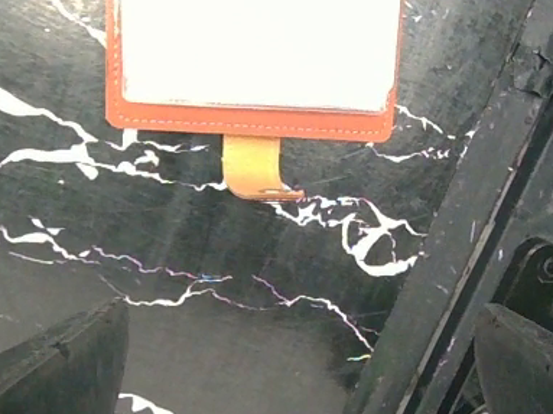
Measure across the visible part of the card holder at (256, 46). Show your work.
Physical size ≈ 10.2 cm
Edge pixels: (107, 46), (399, 46)
Apparent size = 399 - 107 = 292 px
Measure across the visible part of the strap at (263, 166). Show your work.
Physical size ≈ 2.4 cm
Edge pixels: (263, 137), (263, 199)
Apparent size = 199 - 137 = 62 px
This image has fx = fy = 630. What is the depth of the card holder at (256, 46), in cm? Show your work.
Distance from the camera = focal length * physical size / apparent size = 630 * 10.2 / 292 = 22.0 cm
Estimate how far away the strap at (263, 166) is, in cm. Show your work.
Distance from the camera = focal length * physical size / apparent size = 630 * 2.4 / 62 = 24.4 cm
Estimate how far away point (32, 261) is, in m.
0.233
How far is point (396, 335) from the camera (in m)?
0.278
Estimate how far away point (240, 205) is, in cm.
24.5
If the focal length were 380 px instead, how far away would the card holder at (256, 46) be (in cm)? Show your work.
Distance from the camera = focal length * physical size / apparent size = 380 * 10.2 / 292 = 13.3 cm
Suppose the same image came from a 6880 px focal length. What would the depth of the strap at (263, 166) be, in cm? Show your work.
Distance from the camera = focal length * physical size / apparent size = 6880 * 2.4 / 62 = 266.3 cm
